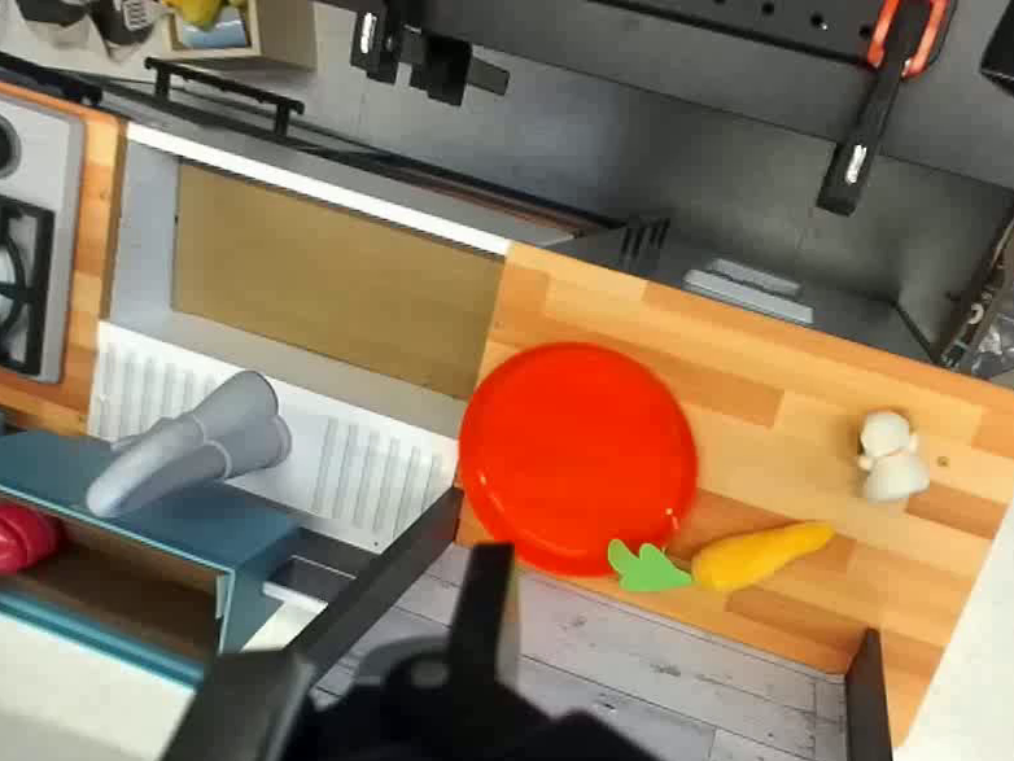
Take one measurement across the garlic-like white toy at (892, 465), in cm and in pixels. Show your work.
Physical span ≈ 6.2 cm
Edges: (886, 412), (897, 499)
Span in pixels = sqrt((897 - 886)^2 + (499 - 412)^2) = 88 px
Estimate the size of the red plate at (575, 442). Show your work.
Physical span ≈ 17.5 cm
Edges: (473, 510), (677, 405)
Span in pixels = sqrt((677 - 473)^2 + (510 - 405)^2) = 229 px
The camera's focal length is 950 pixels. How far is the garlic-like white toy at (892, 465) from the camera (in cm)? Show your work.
Distance from the camera = focal length * physical span / span in pixels = 950 * 6.2 / 88 = 66.9 cm
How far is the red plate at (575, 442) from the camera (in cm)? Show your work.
Distance from the camera = focal length * physical span / span in pixels = 950 * 17.5 / 229 = 72.6 cm
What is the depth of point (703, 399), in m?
0.69
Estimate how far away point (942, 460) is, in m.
0.67
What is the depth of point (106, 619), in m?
0.71
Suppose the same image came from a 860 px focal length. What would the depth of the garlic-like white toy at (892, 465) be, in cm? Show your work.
Distance from the camera = focal length * physical span / span in pixels = 860 * 6.2 / 88 = 60.6 cm
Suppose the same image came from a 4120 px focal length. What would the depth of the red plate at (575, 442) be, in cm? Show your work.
Distance from the camera = focal length * physical span / span in pixels = 4120 * 17.5 / 229 = 314.8 cm
